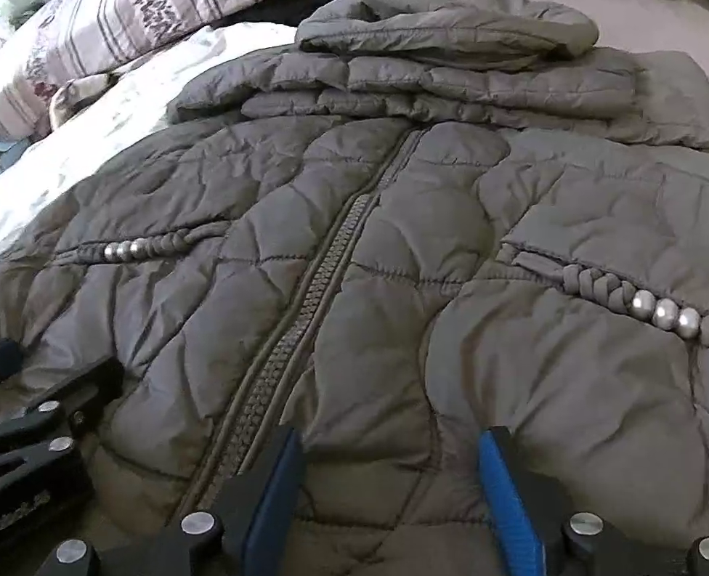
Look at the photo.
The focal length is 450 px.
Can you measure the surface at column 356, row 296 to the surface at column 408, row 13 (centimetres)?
26.5 centimeters

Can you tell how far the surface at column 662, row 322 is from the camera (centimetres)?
12.9 centimeters

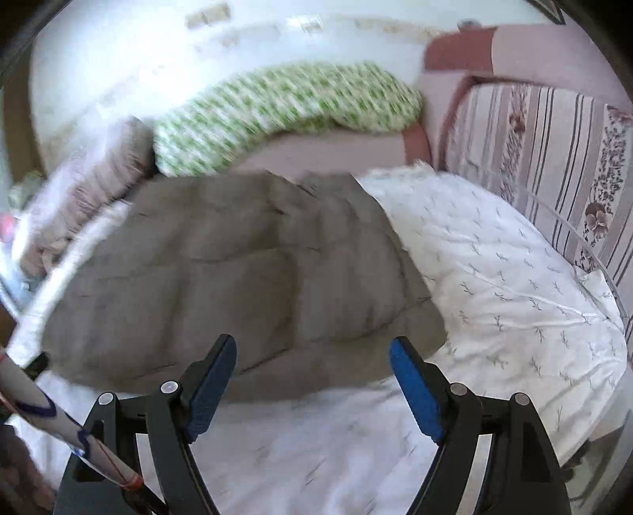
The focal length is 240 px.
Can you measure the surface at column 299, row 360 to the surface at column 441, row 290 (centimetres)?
20.7 centimeters

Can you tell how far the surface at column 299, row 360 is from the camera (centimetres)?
16.3 centimeters

